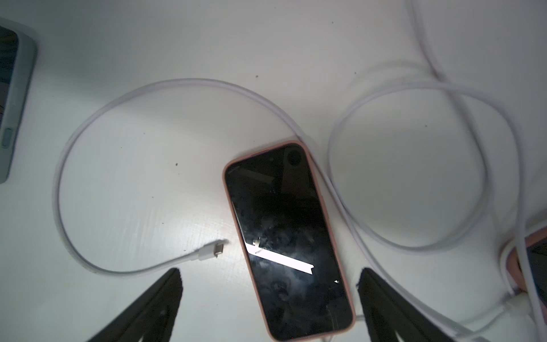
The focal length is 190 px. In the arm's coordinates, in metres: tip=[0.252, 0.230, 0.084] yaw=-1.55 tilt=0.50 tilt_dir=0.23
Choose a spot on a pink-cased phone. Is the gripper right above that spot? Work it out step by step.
Pink-cased phone: pixel (284, 237)
Where the gripper would land: (279, 236)
Offset right in the image ≈ 0.004 m
Offset up in the image ≈ 0.000 m
Image right, in the arm's axes = (cos(yaw), sin(yaw)) = (cos(-1.55), sin(-1.55)) = (0.021, -1.000)
Image up, in the arm's axes = (-sin(yaw), cos(yaw)) = (1.000, 0.021)
Move = offset right · image right + offset up · image up = 0.004 · (0.021, -1.000) + 0.000 · (1.000, 0.021) = (0.000, -0.004) m
Goal = tip + move = (0.252, 0.230) + (0.000, -0.004) = (0.252, 0.226) m
Length of the move = √(0.000² + (-0.004)²) = 0.004 m
Lined up (within 0.02 m)? 0.004 < 0.02, so yes
